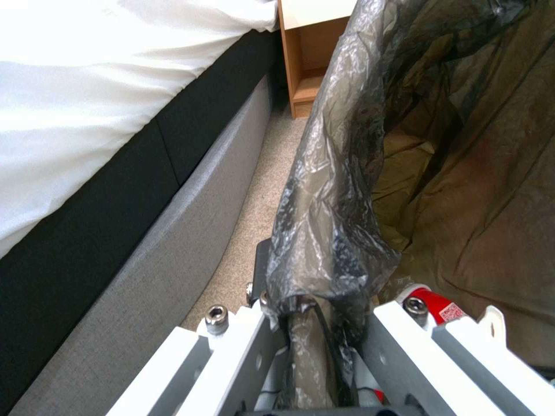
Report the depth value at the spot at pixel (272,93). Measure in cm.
113.3 centimetres
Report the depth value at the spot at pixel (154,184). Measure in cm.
47.7 centimetres
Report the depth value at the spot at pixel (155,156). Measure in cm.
47.6 centimetres
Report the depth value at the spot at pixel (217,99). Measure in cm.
65.8 centimetres
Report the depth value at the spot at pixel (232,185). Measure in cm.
70.2 centimetres
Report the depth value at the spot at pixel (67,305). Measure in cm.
33.7 centimetres
